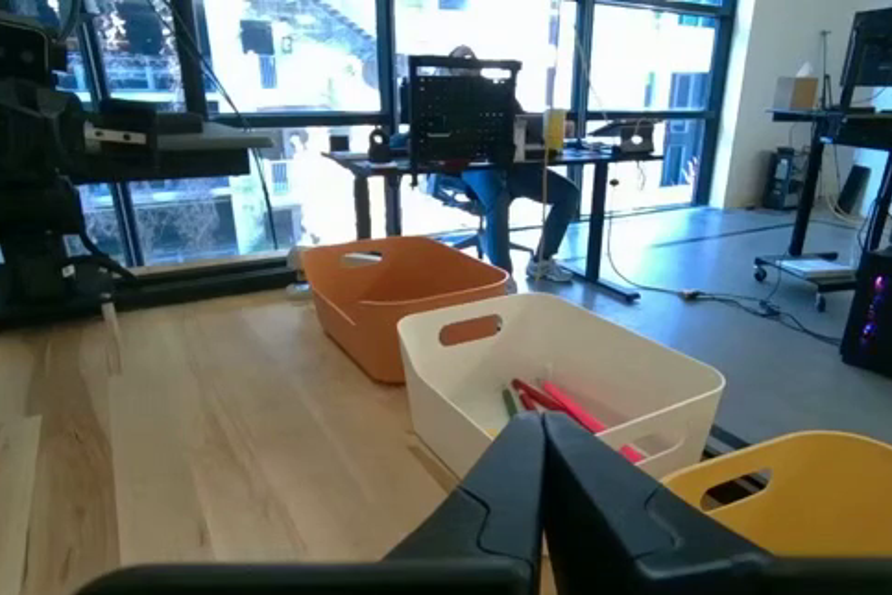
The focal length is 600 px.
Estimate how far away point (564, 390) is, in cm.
48.2
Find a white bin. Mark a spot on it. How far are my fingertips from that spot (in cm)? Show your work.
Where the fingertips would meet: at (547, 436), depth ≈ 10.9 cm
White bin: at (649, 388), depth ≈ 41.0 cm
Forward = object depth - fingertip depth = 41.0 - 10.9 = 30.1 cm
Right of the fingertips ≈ 9.9 cm
Down from the fingertips ≈ 1.9 cm
Distance = √(forward² + right² + down²) = √(30.1² + 9.9² + 1.9²) = 31.7 cm
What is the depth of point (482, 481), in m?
0.077
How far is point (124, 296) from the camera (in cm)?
65.0
